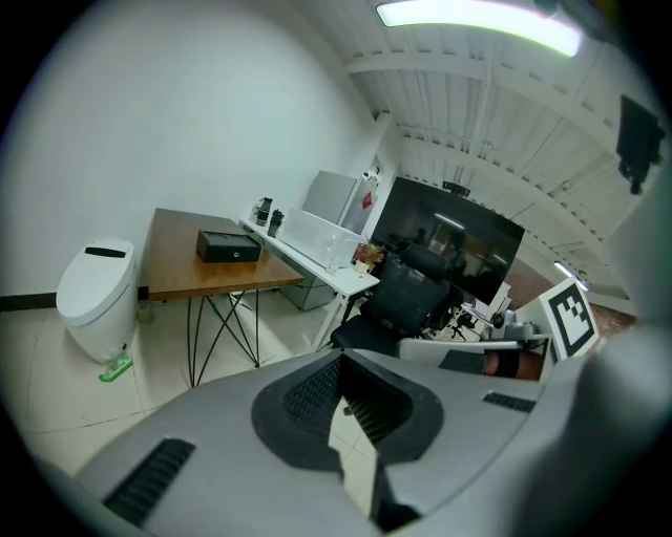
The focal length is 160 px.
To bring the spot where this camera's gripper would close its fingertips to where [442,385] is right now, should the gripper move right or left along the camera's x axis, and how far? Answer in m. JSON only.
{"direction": "right", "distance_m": 0.038}

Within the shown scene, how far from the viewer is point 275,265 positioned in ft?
2.423

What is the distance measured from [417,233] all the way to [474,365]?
1.354 meters

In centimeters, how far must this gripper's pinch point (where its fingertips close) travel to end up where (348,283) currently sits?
75.8

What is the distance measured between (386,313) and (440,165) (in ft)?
9.944

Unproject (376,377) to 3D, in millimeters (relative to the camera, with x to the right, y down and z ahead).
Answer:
(19, 54, 72)

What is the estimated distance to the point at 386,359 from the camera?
0.308ft

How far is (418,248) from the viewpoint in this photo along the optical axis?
1.087 metres

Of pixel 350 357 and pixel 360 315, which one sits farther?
pixel 360 315

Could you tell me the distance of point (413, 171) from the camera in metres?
3.125

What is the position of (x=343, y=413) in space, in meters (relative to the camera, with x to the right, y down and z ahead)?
(0.036, 0.930, 0.831)

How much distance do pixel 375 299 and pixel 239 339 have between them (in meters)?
1.083

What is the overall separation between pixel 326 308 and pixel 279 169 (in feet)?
5.318

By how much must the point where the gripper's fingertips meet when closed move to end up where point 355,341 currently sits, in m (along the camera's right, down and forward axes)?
(0.095, 0.374, 0.804)

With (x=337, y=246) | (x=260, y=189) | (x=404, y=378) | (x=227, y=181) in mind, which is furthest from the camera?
(x=260, y=189)

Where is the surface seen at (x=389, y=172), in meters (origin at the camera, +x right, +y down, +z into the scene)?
(0.869, -1.693, 2.421)

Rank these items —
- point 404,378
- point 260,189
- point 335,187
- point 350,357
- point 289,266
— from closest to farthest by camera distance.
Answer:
point 404,378
point 350,357
point 289,266
point 260,189
point 335,187

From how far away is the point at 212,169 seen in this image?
33.65 inches

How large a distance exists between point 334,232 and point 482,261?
1162 millimetres

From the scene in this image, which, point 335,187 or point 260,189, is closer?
point 260,189

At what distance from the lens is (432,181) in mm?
3137

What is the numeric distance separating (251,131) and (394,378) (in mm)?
1557

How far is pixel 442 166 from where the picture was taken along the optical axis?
7.767 feet

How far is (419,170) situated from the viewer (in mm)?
2955

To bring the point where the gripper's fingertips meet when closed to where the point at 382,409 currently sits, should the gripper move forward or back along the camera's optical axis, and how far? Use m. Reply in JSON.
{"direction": "back", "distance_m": 0.046}

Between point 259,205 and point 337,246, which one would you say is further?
point 259,205

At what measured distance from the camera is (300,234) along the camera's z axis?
0.978 m
